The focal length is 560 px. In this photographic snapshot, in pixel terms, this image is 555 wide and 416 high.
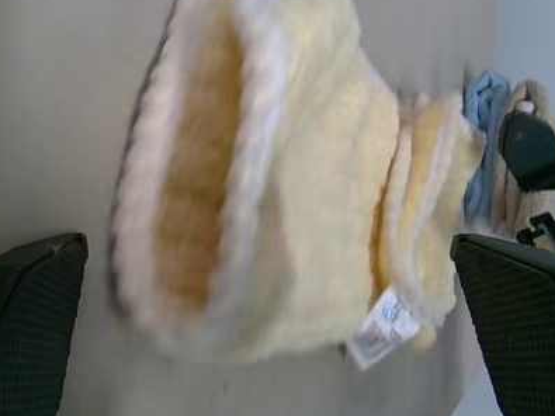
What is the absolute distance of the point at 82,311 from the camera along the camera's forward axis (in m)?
0.099

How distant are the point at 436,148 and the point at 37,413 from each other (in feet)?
0.617

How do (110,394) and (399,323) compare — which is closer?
(110,394)

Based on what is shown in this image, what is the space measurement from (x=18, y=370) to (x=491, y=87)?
21.40 inches

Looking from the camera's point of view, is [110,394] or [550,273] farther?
[110,394]

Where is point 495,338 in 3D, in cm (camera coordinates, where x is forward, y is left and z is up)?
(9.2, -3.4, -2.1)

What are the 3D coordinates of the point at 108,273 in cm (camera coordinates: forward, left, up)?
(10.1, 3.2, -1.2)

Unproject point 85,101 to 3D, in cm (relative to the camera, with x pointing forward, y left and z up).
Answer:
(9.7, 3.5, 1.9)

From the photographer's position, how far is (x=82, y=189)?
0.096 m

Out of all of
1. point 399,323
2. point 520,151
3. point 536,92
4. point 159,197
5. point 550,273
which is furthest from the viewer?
point 536,92

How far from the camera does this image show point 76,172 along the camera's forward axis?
9.5cm

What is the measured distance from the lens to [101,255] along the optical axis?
10.0 cm

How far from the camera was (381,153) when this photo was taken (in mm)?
204

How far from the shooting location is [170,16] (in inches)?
4.54

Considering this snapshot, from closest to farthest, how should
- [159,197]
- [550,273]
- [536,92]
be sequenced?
[550,273] < [159,197] < [536,92]

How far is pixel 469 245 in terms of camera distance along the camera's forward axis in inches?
3.99

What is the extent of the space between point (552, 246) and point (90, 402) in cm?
28.0

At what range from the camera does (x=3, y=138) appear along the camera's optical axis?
0.083 metres

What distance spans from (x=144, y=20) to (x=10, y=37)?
3.1 centimetres

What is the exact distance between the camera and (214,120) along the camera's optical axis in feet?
0.356

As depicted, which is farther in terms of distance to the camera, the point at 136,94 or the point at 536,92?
the point at 536,92

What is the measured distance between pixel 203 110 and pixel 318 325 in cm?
7.7
